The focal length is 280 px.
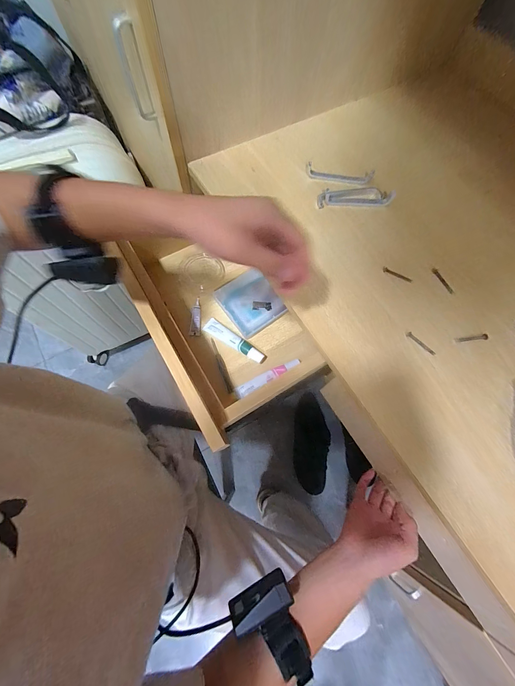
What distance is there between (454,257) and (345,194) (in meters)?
0.181

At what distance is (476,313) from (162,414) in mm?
511

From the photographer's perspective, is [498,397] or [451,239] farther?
[451,239]

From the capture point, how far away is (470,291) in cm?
37.4

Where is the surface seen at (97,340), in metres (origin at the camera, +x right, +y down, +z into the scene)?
(-0.531, -0.007, 0.930)

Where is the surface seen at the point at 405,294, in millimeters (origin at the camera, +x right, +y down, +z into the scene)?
(196, -64, 372)

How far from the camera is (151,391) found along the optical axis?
54.3 centimetres

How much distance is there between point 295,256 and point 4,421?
10.48 inches

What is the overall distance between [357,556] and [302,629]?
9.8 centimetres

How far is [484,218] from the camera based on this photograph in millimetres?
418

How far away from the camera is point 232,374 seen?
18.57 inches

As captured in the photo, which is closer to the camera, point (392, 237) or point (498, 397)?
point (498, 397)

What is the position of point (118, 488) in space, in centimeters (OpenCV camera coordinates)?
(-13.9, 14.6, 28.1)

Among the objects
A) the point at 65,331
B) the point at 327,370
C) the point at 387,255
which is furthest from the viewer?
the point at 65,331

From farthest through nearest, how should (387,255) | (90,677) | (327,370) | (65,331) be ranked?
(65,331) > (327,370) > (387,255) > (90,677)

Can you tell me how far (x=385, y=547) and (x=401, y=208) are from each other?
18.44 inches

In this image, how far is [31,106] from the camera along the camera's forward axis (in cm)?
55.3

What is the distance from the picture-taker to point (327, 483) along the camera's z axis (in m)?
0.951

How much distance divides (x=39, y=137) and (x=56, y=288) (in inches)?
12.19

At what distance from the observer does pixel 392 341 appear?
1.153ft

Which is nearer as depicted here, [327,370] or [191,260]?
[327,370]

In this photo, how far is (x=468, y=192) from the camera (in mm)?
433

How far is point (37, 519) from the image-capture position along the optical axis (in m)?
0.177
